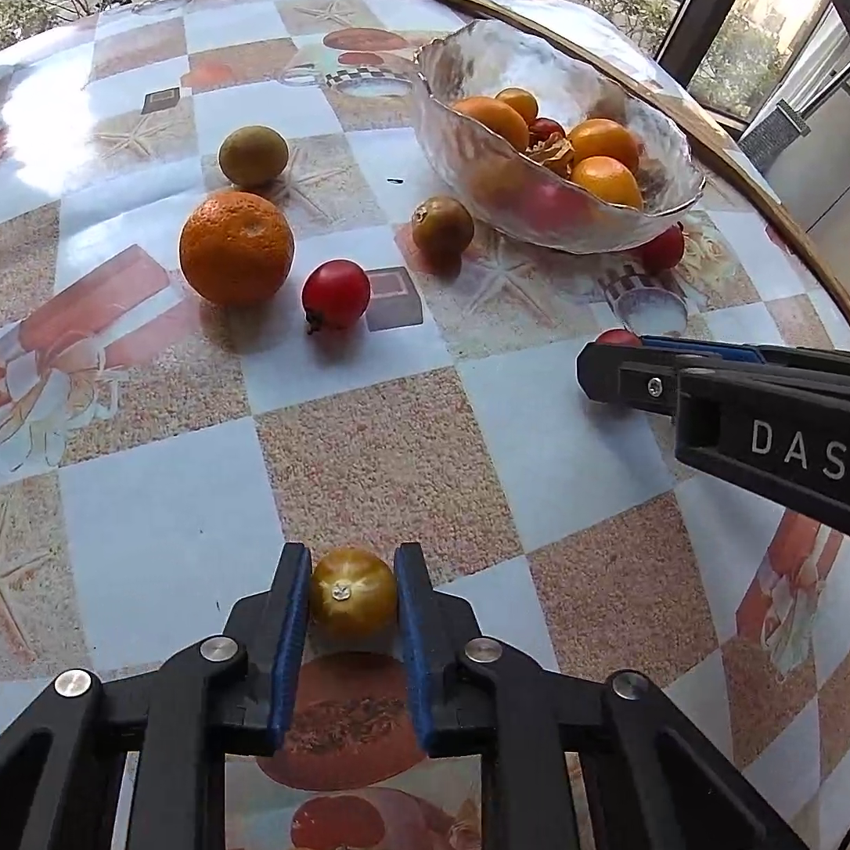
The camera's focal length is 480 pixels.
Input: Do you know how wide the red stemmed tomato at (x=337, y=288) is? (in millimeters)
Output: 21mm.
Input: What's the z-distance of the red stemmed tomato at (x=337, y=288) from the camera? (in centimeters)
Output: 13.9cm.
